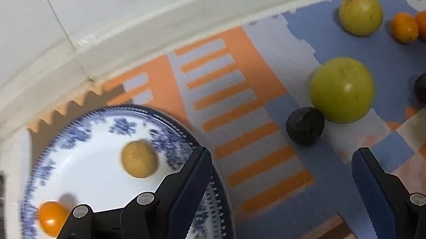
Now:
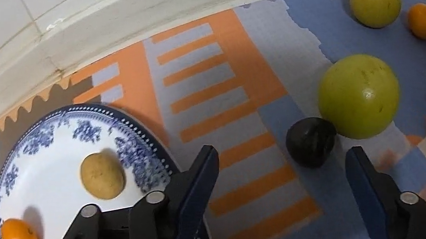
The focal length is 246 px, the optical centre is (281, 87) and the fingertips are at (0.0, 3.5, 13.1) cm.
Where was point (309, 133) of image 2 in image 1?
[302, 119]
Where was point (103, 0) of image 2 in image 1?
[131, 20]
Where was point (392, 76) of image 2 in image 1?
[365, 72]
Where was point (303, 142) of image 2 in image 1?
[298, 126]
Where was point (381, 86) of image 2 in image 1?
[355, 79]
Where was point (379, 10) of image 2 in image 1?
[363, 21]
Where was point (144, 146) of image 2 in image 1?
[176, 134]
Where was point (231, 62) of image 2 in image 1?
[242, 69]
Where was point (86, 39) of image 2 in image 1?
[116, 52]
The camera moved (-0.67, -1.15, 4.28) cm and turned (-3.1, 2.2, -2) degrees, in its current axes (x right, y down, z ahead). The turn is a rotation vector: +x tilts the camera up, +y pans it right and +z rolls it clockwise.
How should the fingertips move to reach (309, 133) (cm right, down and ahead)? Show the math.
In image 1: (302, 119)
Lens distortion: small
Without the rotation = (302, 119) rotated by (3.1, -2.2, 2) degrees = (292, 106)
Shift in y = 106 - 133 = -27 px
Pixels from centre = 106 - 87 = 19 px
Depth = (focal length * move down - pixels from centre * move ahead) / shift = (246 * (-1.15) - 19 * 4.28) / (-27) = (-282.9 - 81.32) / (-27) = -364.22 / (-27) = 13.5 cm
Right of the camera = (x - centre x) * depth / focal length = (309 - 281) * 13.5 / 246 = 1.5 cm
Down from the camera = (y - centre y) * depth / focal length = (133 - 87) * 13.5 / 246 = 2.5 cm
Offset = (right, down, depth) - fingertips = (1.5, 2.5, 13.5) - (0.0, 3.5, 13.1) = (1.5, -1.0, 0.4) cm
Would the fingertips close on that exact spot? maybe
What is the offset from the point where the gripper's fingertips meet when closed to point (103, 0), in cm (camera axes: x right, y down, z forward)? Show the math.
In image 1: (131, 20)
Lens distortion: too large to triangulate
Depth by eye ~ 17.1 cm
Right of the camera ~ -16.4 cm
Down from the camera ~ -8.0 cm
Offset = (right, down, depth) - fingertips = (-16.4, -8.0, 17.1) - (0.0, 3.5, 13.1) = (-16.4, -11.5, 4.0) cm
Would the fingertips close on that exact spot? no
